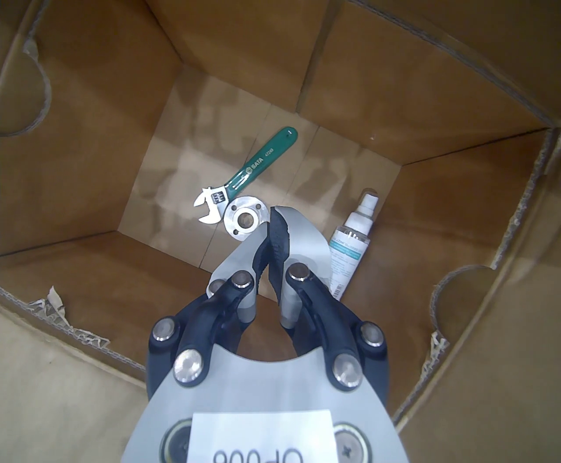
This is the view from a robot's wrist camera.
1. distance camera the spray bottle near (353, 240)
approx. 8.7 in
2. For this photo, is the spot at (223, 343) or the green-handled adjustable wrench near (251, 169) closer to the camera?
the spot at (223, 343)
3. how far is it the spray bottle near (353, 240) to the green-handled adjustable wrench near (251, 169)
approx. 5.5 in
